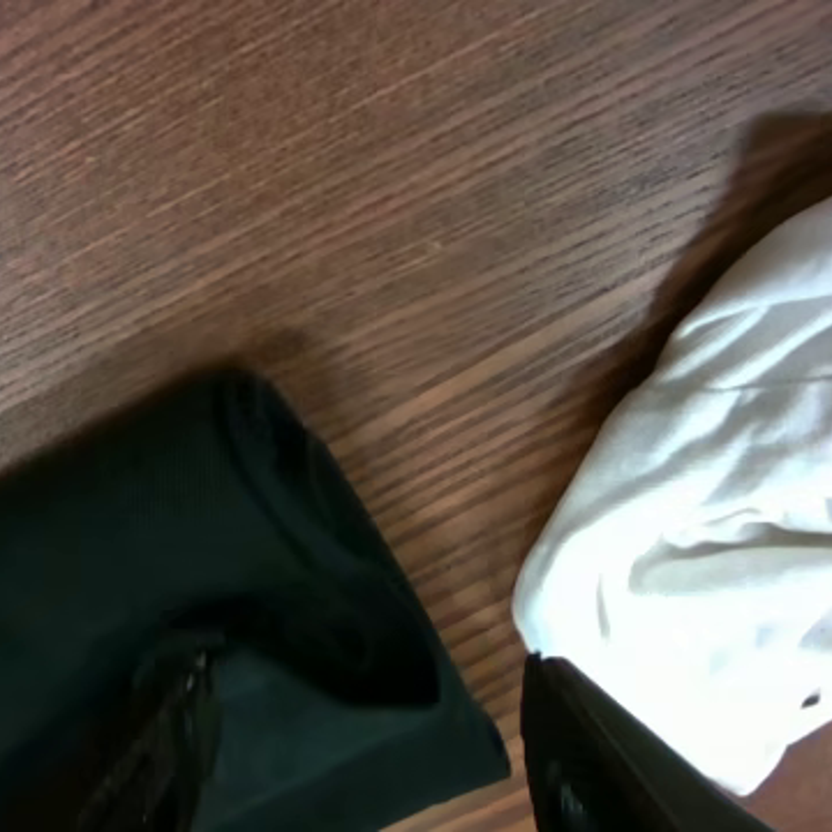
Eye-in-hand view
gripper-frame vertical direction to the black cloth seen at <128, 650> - Down.
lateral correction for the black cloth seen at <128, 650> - Left: 0.054 m.
